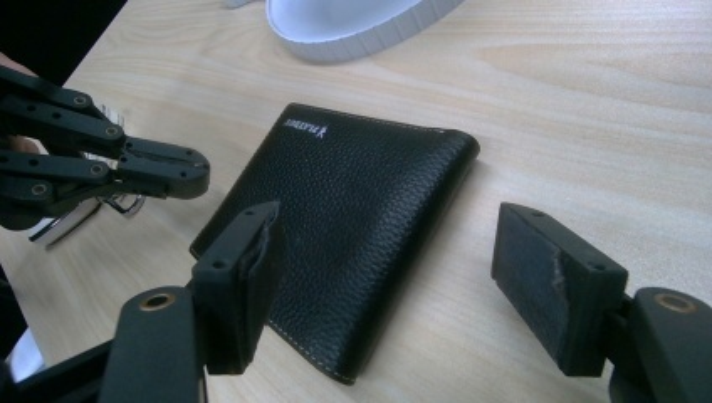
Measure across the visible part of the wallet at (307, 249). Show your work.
Physical size ≈ 9.7 cm
Endpoints: (269, 321), (377, 120)
Size in the image = √((377 - 269)² + (321 - 120)²) = 228 px
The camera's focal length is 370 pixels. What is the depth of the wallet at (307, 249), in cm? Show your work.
Distance = focal length · physical size / size in the image = 370 · 9.7 / 228 = 15.7 cm
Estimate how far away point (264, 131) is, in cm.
22.2
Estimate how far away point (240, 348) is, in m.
0.072
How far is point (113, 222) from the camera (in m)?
0.260
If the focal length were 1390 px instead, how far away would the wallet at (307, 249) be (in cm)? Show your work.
Distance = focal length · physical size / size in the image = 1390 · 9.7 / 228 = 59.1 cm
